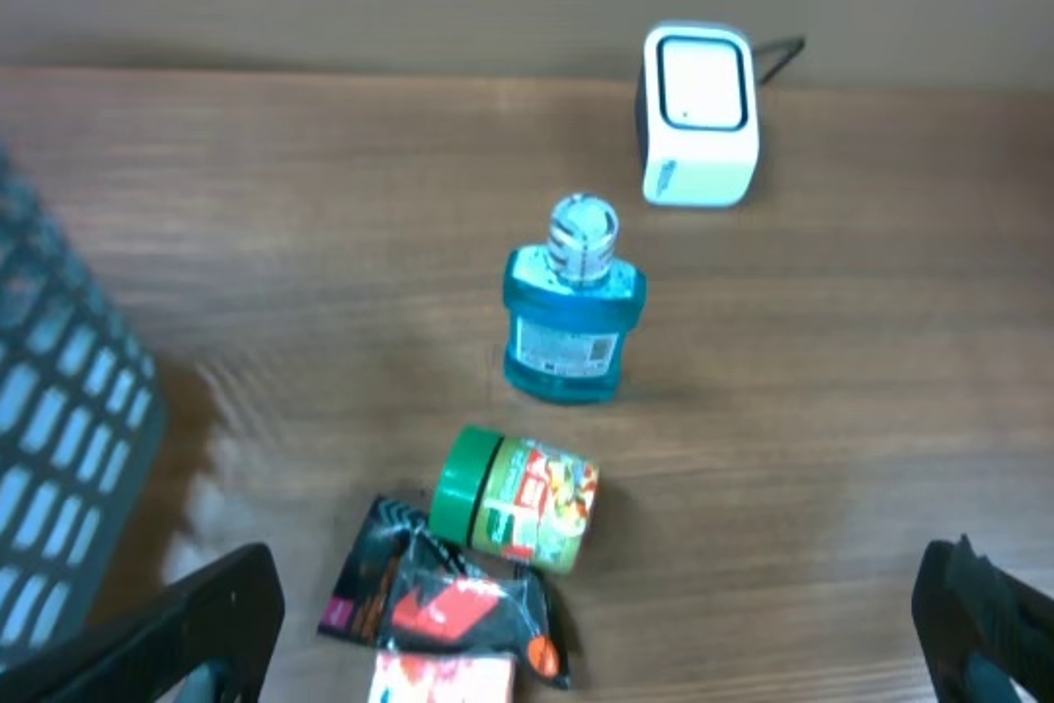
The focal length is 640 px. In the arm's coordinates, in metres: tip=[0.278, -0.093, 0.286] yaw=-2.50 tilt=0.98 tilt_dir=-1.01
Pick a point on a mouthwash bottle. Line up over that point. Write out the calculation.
Mouthwash bottle: pixel (574, 291)
Where the gripper would land: (533, 670)
Error right in the picture ≈ 0.008 m
Error up in the picture ≈ 0.166 m
Picture right, in the arm's axes = (cos(yaw), sin(yaw)) = (cos(-2.50), sin(-2.50)) = (-0.801, -0.598)
Picture up, in the arm's axes = (-sin(yaw), cos(yaw)) = (0.598, -0.801)
Move = error right × picture right + error up × picture up = 0.008 × (-0.801, -0.598) + 0.166 × (0.598, -0.801) = (0.093, -0.138) m
Goal = tip + move = (0.278, -0.093) + (0.093, -0.138) = (0.371, -0.231) m
Distance to move = √(0.093² + (-0.138)²) = 0.166 m
Lined up already (within 0.02 m)? 0.166 ≥ 0.02, so no
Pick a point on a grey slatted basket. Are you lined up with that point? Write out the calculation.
Grey slatted basket: pixel (67, 397)
Where the gripper would land: (533, 670)
Error right in the picture ≈ -0.219 m
Error up in the picture ≈ 0.104 m
Picture right, in the arm's axes = (cos(yaw), sin(yaw)) = (cos(-2.50), sin(-2.50)) = (-0.801, -0.598)
Picture up, in the arm's axes = (-sin(yaw), cos(yaw)) = (0.598, -0.801)
Move = error right × picture right + error up × picture up = -0.219 × (-0.801, -0.598) + 0.104 × (0.598, -0.801) = (0.238, 0.048) m
Goal = tip + move = (0.278, -0.093) + (0.238, 0.048) = (0.516, -0.045) m
Distance to move = √(0.238² + 0.048²) = 0.243 m
Lined up (within 0.02 m)? 0.243 ≥ 0.02, so no
